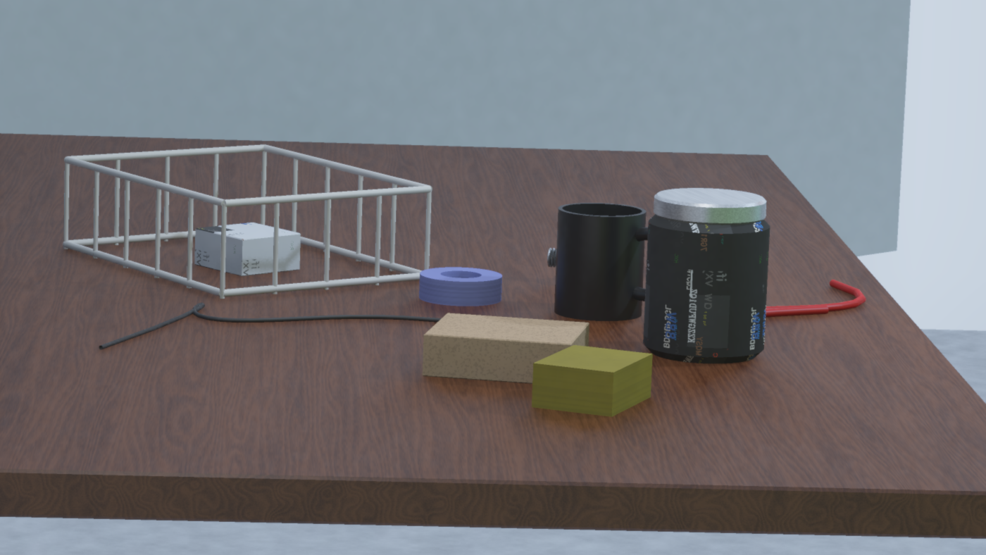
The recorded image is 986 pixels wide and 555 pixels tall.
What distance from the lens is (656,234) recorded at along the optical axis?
8.645 ft

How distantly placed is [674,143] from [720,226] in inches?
199.83

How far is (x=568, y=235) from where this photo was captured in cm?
278.3

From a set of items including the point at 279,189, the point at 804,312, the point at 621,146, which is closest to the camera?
the point at 804,312

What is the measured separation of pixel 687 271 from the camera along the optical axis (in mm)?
2620

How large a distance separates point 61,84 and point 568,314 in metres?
3.819

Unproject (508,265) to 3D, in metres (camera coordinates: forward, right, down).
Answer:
(3.015, 0.012, -0.010)

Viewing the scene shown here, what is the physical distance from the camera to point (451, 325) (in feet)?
8.480

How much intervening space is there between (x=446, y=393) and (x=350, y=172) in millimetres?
537

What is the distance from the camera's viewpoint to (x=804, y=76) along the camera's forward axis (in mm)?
7950

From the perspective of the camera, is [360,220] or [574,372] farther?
[360,220]

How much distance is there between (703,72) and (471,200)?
14.446 feet

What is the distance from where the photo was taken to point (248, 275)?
2922 mm

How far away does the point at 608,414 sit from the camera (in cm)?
244.4

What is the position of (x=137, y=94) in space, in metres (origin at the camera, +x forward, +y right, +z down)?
(6.630, -0.639, -0.328)

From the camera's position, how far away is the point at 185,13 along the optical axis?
668.2cm

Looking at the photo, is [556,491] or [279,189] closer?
[556,491]
